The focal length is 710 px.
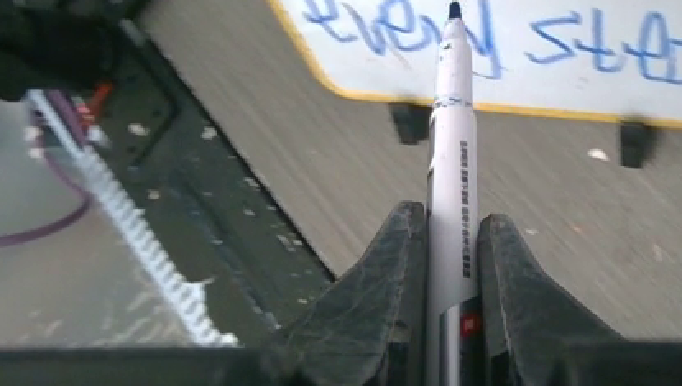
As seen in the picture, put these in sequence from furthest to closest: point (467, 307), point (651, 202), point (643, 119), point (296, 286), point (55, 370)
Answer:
1. point (296, 286)
2. point (651, 202)
3. point (643, 119)
4. point (467, 307)
5. point (55, 370)

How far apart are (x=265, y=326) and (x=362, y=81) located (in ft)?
0.670

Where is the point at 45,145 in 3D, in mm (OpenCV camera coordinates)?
(-253, -44, 675)

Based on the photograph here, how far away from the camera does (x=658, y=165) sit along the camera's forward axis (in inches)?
14.85

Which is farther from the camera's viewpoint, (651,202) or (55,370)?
(651,202)

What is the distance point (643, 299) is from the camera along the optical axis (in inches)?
15.28

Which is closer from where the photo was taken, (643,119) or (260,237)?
(643,119)

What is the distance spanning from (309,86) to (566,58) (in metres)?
0.215

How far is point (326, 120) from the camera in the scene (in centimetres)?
50.6

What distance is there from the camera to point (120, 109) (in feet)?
1.995

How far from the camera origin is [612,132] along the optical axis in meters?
0.391

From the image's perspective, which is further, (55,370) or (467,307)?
(467,307)

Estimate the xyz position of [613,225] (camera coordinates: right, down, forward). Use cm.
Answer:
(15.8, 2.0, 39.4)

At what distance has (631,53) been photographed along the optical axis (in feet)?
1.054

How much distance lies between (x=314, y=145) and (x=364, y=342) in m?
0.435

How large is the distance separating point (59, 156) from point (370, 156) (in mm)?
314

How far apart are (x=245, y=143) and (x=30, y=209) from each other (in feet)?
0.827

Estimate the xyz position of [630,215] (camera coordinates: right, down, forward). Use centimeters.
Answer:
(16.6, 1.4, 38.9)

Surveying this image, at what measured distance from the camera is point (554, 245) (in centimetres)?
41.6

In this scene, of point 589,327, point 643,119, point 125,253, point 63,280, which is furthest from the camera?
point 63,280

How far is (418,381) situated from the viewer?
0.344 feet

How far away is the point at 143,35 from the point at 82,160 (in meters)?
0.123

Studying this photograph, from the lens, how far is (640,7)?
0.296 metres
